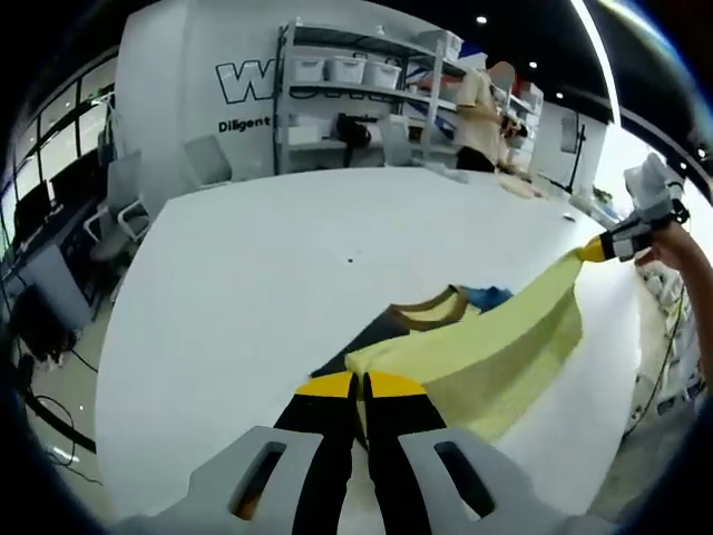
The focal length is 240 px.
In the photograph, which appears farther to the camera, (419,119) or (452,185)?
(419,119)

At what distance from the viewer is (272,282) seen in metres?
0.357

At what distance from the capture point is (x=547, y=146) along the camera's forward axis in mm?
3137

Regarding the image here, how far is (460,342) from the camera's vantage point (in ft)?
0.461

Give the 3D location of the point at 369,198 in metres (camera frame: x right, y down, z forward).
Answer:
(0.021, -0.195, 0.666)

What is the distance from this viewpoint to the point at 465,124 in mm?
1218

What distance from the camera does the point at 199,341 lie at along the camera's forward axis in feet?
0.821

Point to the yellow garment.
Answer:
[479,346]

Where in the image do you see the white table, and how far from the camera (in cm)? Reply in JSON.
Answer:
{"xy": [279, 258], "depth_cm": 40.9}

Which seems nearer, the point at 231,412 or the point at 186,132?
the point at 231,412

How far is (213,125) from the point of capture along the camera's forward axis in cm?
165.1

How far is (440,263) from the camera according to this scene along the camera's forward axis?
1.429 ft

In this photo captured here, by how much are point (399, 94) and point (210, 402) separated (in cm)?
239.5

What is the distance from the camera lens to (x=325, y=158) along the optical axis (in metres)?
2.285

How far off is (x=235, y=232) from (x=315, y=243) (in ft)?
0.641

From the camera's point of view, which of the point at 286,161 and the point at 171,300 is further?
the point at 286,161

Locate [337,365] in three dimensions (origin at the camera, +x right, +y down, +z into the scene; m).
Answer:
(-0.028, 0.112, 0.251)

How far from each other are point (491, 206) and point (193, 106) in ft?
8.283

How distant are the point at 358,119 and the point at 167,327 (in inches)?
110.08
